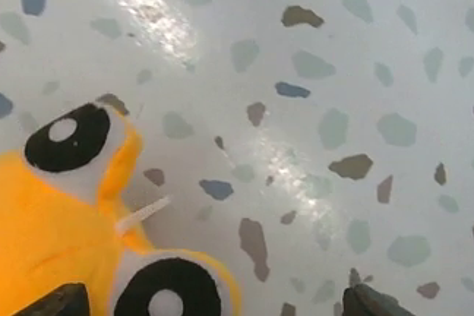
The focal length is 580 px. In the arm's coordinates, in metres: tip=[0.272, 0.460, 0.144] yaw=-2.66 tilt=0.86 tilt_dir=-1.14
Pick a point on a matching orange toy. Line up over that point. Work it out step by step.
Matching orange toy: at (35, 220)
Going straight down, the gripper lands at: (212, 292)
Gap right in the image ≈ -0.048 m
Gap up in the image ≈ 0.019 m
Image right, in the arm's axes = (cos(yaw), sin(yaw)) = (cos(-2.66), sin(-2.66)) = (-0.886, -0.463)
Image up, in the arm's axes = (-sin(yaw), cos(yaw)) = (0.463, -0.886)
Move = gap right · image right + gap up · image up = -0.048 · (-0.886, -0.463) + 0.019 · (0.463, -0.886) = (0.051, 0.005) m
Target = tip + move = (0.272, 0.460) + (0.051, 0.005) = (0.323, 0.465) m
Distance to move = √(0.051² + 0.005²) = 0.051 m
Lined up already (within 0.02 m)? 0.051 ≥ 0.02, so no
